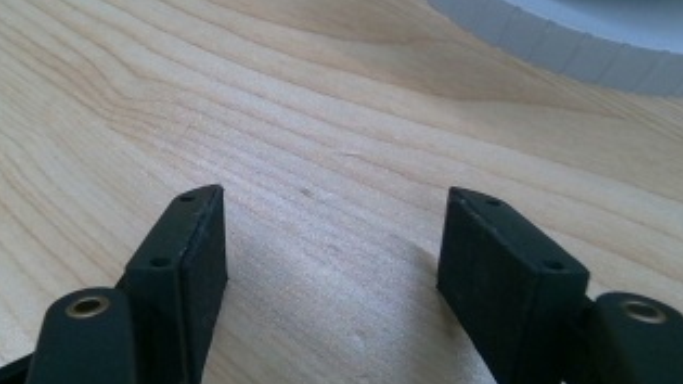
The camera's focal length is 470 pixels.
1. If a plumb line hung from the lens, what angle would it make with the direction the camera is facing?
Around 32°
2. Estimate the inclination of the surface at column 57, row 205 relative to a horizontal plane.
Around 0°
